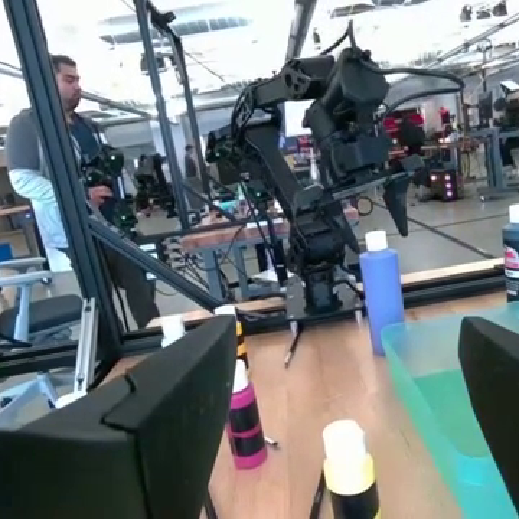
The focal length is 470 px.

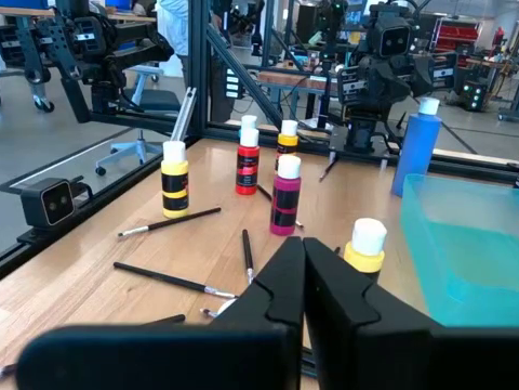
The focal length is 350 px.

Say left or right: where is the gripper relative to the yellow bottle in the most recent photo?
left
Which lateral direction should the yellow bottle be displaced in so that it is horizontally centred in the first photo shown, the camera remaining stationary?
left
